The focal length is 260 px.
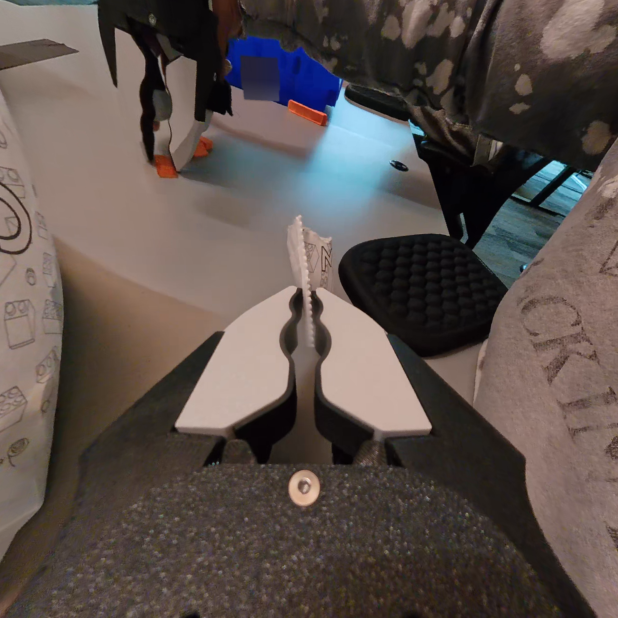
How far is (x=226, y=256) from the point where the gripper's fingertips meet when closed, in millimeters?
109

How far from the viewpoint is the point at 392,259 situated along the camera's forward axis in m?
0.25

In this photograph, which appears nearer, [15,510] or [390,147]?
[15,510]

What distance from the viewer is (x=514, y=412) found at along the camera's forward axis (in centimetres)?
17.4

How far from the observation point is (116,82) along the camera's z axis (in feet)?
0.75

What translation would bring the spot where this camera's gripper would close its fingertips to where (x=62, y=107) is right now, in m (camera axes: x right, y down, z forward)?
(-0.269, -0.211, 0.141)

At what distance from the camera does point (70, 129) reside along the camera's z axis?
0.869 ft

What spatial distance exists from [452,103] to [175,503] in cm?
40.2

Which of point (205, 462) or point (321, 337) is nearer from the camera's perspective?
point (205, 462)

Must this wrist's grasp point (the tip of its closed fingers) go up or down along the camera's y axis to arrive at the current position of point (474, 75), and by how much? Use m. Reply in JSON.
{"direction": "up", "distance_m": 0.222}

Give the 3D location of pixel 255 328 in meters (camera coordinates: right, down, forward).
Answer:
(-0.020, 0.007, 0.096)

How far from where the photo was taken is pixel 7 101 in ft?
0.87

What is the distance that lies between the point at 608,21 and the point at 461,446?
33.6 centimetres

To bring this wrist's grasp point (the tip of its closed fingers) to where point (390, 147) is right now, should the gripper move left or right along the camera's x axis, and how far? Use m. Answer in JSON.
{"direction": "right", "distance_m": 0.157}

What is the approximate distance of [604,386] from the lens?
0.456 ft

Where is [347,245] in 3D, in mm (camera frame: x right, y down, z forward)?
(41, -67, 275)

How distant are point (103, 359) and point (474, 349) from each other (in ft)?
0.92

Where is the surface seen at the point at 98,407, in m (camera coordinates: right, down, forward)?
(-0.109, 0.051, 0.135)

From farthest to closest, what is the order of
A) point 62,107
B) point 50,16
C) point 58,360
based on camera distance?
point 50,16
point 62,107
point 58,360

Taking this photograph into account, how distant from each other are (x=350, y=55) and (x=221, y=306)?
0.971ft

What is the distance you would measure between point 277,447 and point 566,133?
0.36 metres

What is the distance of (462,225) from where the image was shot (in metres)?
0.91

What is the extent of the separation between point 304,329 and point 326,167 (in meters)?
0.28

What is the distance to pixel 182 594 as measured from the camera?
0.04 m

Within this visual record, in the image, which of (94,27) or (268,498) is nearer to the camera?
(268,498)

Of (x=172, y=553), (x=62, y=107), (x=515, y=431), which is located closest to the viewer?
(x=172, y=553)

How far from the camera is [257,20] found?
0.833 ft
